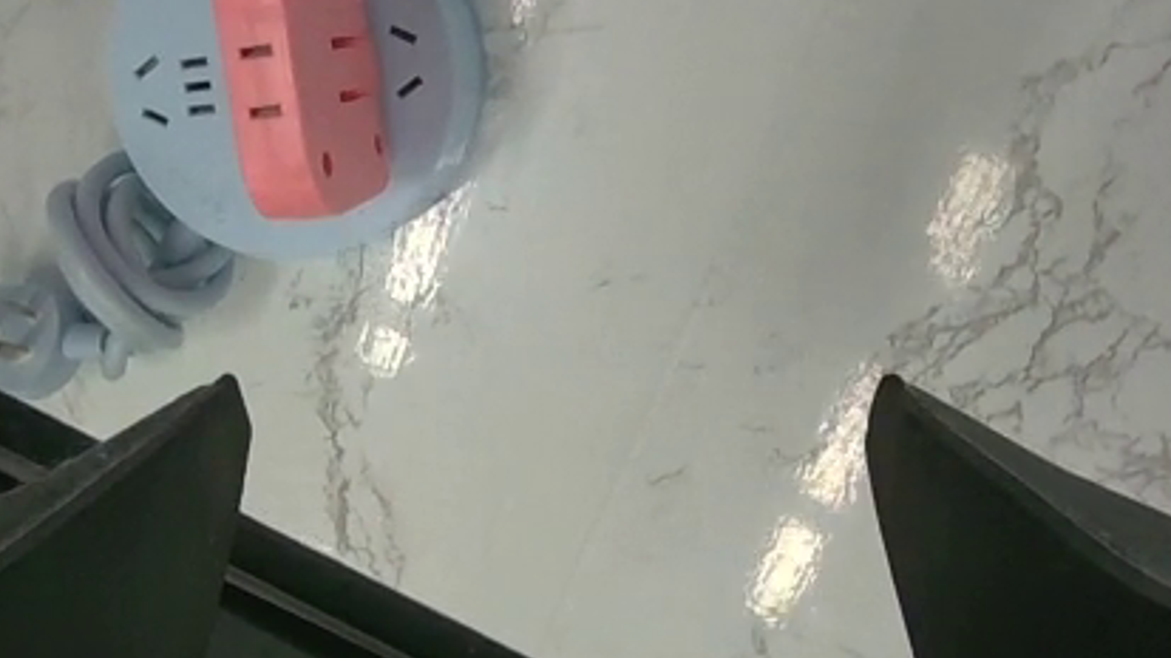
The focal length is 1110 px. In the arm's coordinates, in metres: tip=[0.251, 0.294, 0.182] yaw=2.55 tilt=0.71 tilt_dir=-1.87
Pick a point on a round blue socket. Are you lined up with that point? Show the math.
Round blue socket: at (423, 26)
Where the gripper would land if lowered straight down: (704, 216)
Error right in the image ≈ -0.070 m
Error up in the image ≈ 0.053 m
Image right, in the arm's axes = (cos(yaw), sin(yaw)) = (cos(2.55), sin(2.55)) = (-0.830, 0.558)
Image up, in the arm's axes = (-sin(yaw), cos(yaw)) = (-0.558, -0.830)
Move = error right × image right + error up × image up = -0.070 × (-0.830, 0.558) + 0.053 × (-0.558, -0.830) = (0.029, -0.083) m
New position = tip + move = (0.251, 0.294) + (0.029, -0.083) = (0.280, 0.211) m
Length of the move = √(0.029² + (-0.083)²) = 0.088 m
Lined up (within 0.02 m)? 0.088 ≥ 0.02, so no
